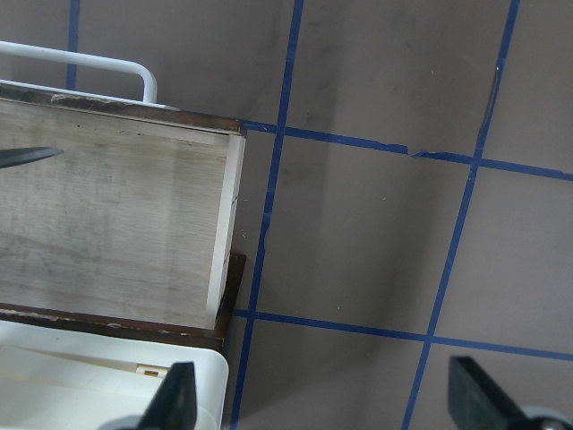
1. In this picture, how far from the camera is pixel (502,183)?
Around 50.2 cm
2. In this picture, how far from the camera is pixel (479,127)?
Around 48.7 cm
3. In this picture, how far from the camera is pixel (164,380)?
Around 13.0 cm
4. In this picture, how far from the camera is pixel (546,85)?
Around 47.7 cm
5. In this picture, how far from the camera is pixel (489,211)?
Around 51.0 cm
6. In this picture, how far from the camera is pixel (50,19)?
Around 45.6 cm
